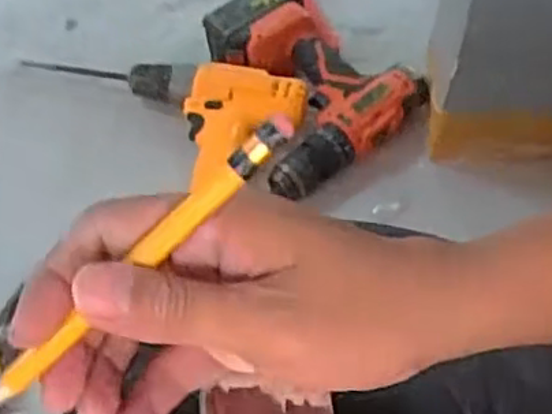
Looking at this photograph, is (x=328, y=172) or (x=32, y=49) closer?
(x=328, y=172)

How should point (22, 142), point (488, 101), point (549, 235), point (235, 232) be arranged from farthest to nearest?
point (22, 142)
point (488, 101)
point (549, 235)
point (235, 232)

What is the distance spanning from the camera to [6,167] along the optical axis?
2.898ft

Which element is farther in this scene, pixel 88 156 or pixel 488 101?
pixel 88 156

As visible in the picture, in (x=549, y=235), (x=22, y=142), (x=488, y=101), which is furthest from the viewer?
(x=22, y=142)

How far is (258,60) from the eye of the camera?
0.84 metres

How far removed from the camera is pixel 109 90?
0.88 metres

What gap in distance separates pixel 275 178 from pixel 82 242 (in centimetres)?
51.2

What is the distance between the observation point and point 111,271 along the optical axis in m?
0.25

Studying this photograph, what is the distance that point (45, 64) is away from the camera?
86.0 cm

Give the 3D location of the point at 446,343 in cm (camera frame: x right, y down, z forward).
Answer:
(5.9, 4.7, 27.2)

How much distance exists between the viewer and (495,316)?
10.94 inches

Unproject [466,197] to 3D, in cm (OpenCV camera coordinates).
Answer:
(18.9, -0.9, 78.7)

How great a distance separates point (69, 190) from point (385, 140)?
36.0cm

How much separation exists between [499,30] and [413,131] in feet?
0.54

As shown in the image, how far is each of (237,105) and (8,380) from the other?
551 mm

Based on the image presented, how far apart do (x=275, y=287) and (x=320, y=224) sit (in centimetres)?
2.8

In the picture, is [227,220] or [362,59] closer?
[227,220]

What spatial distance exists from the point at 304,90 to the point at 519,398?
1.649ft

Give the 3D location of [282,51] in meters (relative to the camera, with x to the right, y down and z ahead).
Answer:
(0.007, -0.161, 0.844)

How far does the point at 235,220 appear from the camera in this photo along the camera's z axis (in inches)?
10.17

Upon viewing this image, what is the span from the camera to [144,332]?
0.25m

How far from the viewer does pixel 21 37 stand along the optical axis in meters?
0.91
